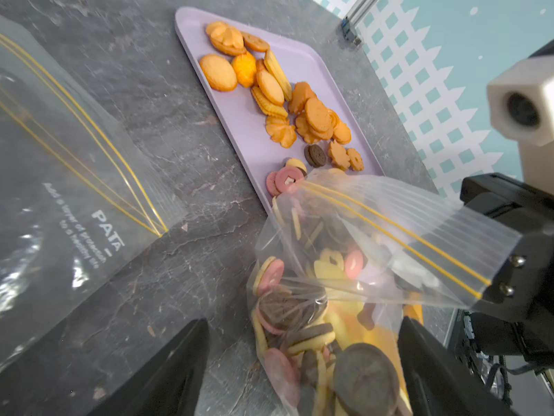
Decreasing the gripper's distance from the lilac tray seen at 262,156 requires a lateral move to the left.
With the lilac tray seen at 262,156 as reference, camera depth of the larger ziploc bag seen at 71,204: closer.
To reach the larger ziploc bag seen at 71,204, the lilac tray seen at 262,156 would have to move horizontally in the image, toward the left.
